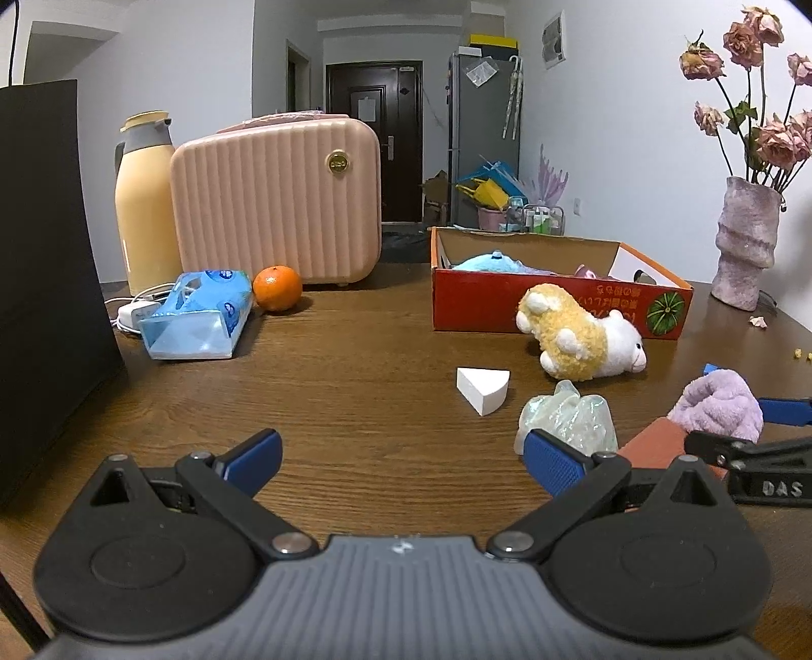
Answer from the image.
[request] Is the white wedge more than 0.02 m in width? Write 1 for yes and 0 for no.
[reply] 1
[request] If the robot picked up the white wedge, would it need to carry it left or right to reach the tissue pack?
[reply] left
